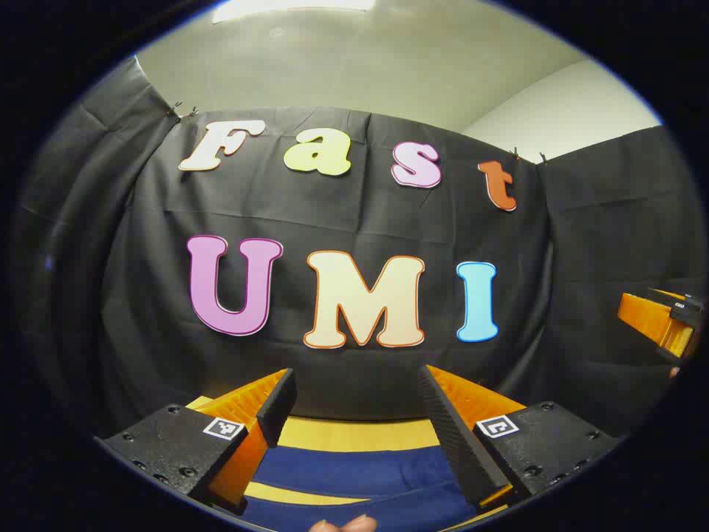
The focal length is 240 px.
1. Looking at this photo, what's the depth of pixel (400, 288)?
26 in
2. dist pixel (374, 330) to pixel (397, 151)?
28 in
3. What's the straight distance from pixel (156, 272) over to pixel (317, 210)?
24 in
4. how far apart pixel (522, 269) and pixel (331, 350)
31 in
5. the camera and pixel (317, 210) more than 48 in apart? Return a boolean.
false
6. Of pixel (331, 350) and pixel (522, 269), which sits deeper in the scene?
pixel (522, 269)
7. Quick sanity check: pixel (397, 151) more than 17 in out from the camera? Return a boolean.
true
